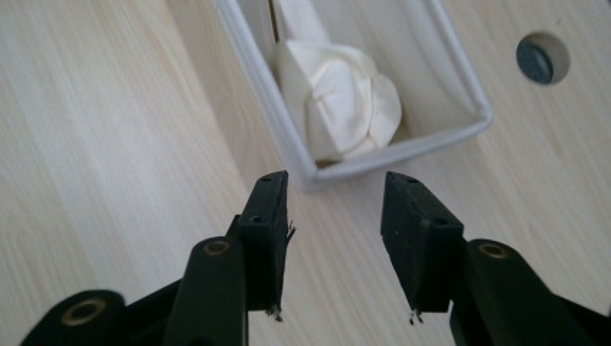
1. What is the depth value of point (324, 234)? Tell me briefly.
The z-distance from the camera to point (324, 234) is 0.247m.
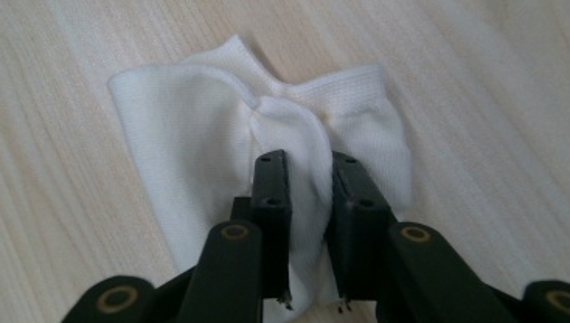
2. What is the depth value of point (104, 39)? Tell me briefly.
The z-distance from the camera to point (104, 39) is 0.119m.
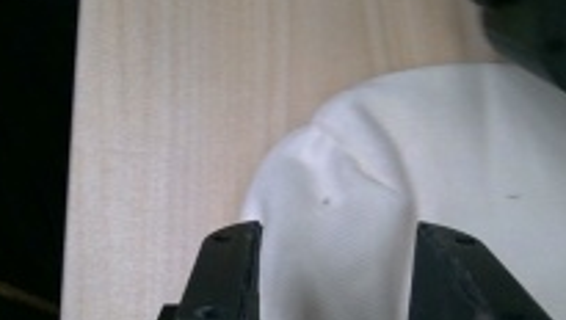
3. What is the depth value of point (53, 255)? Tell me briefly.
The z-distance from the camera to point (53, 255) is 0.277m.
